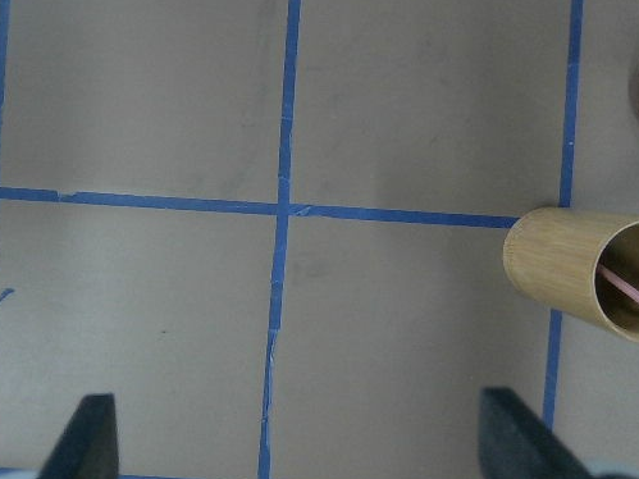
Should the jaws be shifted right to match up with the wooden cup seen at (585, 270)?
Yes.
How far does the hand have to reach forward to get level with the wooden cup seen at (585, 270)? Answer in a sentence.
The wooden cup seen at (585, 270) lies ahead of the gripper tips, along the gripper axis, by 220 millimeters.
